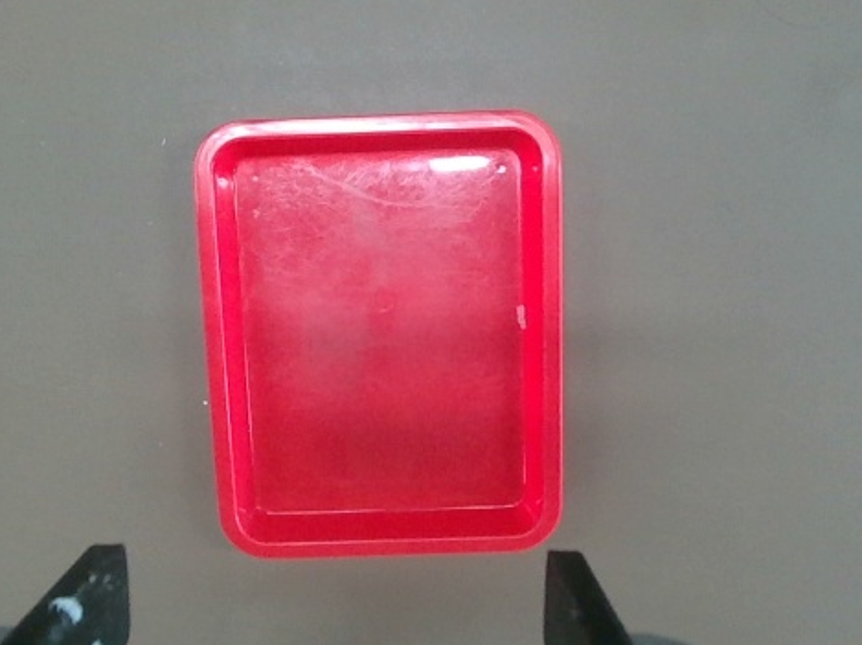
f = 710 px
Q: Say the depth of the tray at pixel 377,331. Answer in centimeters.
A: 56.0 cm.
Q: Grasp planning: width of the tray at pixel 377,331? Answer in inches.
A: 10.6 in.
